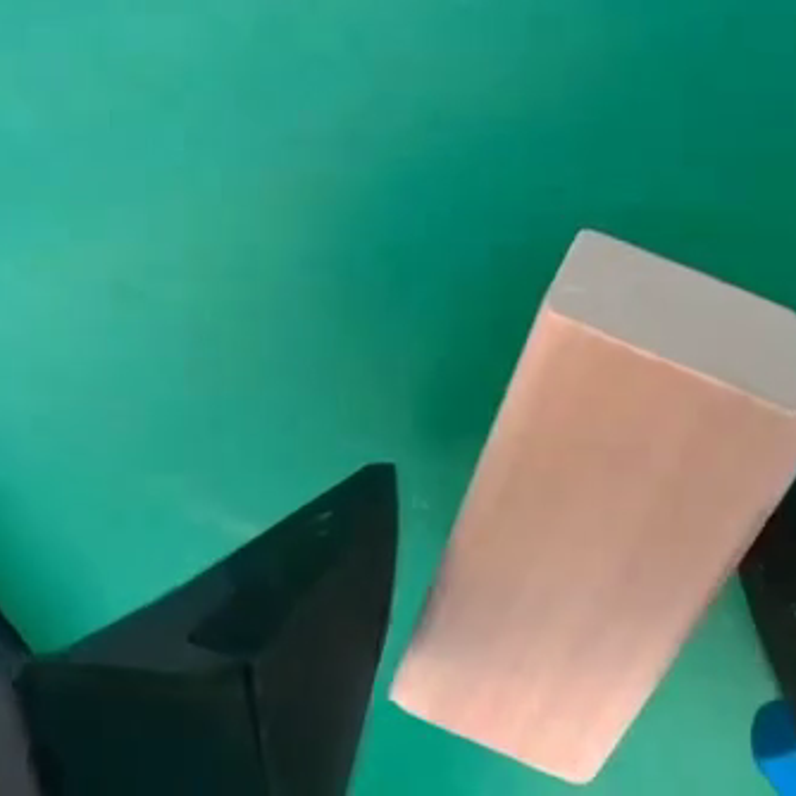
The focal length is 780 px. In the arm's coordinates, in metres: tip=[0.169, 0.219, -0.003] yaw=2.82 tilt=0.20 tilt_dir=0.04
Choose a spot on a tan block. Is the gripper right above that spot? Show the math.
Tan block: pixel (644, 475)
Where the gripper would land: (566, 510)
Gap right in the picture ≈ 0.009 m
Gap up in the picture ≈ 0.020 m
Picture right, in the arm's axes = (cos(yaw), sin(yaw)) = (cos(2.82), sin(2.82)) = (-0.949, 0.316)
Picture up, in the arm's axes = (-sin(yaw), cos(yaw)) = (-0.316, -0.949)
Move = gap right × picture right + gap up × picture up = 0.009 × (-0.949, 0.316) + 0.020 × (-0.316, -0.949) = (-0.015, -0.016) m
Goal = tip + move = (0.169, 0.219) + (-0.015, -0.016) = (0.154, 0.203) m
Length of the move = √((-0.015)² + (-0.016)²) = 0.022 m
Lined up (within 0.02 m)? 0.022 ≥ 0.02, so no
